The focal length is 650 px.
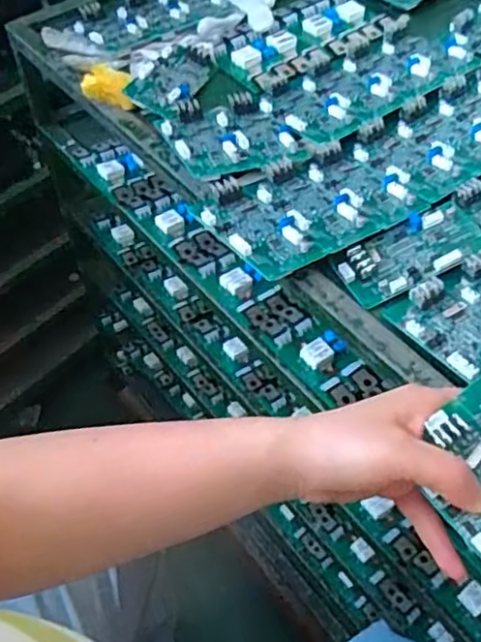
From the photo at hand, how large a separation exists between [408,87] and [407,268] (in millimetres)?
202

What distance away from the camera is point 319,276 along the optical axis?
44.5 cm

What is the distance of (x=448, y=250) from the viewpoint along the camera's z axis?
456 millimetres

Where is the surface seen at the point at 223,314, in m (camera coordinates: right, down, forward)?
(-0.016, -0.006, 0.574)

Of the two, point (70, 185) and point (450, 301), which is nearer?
point (450, 301)

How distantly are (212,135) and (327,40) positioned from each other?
18.7 cm

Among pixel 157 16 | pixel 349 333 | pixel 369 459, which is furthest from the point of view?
pixel 157 16

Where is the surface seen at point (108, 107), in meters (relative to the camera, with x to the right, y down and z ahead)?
(-0.116, -0.189, 0.563)

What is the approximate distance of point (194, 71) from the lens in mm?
592

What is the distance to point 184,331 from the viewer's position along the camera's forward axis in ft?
2.321

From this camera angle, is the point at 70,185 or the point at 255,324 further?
the point at 70,185

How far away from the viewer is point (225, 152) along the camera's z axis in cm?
50.2

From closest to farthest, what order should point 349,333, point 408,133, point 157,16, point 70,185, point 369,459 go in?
point 369,459, point 349,333, point 408,133, point 157,16, point 70,185

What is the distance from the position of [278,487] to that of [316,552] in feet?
1.524

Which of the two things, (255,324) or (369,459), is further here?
(255,324)

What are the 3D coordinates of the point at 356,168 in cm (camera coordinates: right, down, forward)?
(9.2, -12.0, 51.1)

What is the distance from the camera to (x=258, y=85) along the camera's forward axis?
581 mm

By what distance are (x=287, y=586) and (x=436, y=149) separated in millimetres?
646

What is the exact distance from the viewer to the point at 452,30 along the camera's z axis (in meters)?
0.624

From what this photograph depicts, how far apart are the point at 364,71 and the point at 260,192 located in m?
0.194

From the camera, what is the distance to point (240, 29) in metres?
0.634

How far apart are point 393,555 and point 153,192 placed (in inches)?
16.09

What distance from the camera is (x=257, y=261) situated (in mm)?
432
